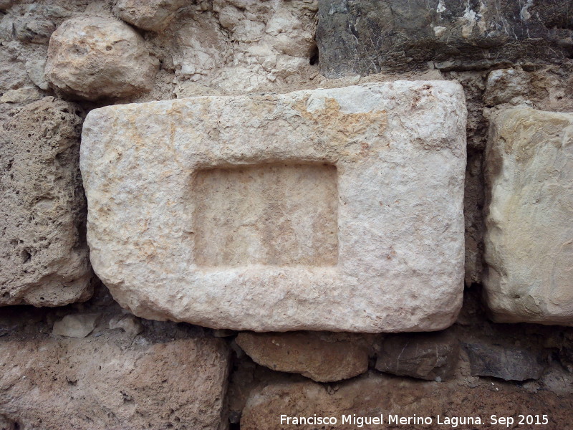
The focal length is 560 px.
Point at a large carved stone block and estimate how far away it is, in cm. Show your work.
Pixel: (283, 207)
Endpoints: (89, 207), (461, 207)
Apparent span = 461 - 89 = 372 px
Real span ~ 47.7 cm
Depth = focal length * real span / apparent span = 560 * 47.7 / 372 = 71.8 cm
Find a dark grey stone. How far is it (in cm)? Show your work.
Pixel: (503, 362)
Endpoints: (468, 355), (543, 368)
Apparent span = sqrt((543 - 468)**2 + (368 - 355)**2) = 76 px
Real span ~ 10.3 cm
Depth = focal length * real span / apparent span = 560 * 10.3 / 76 = 75.9 cm
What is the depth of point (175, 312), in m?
0.737
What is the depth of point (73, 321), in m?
0.837
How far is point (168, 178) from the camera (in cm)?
72.2
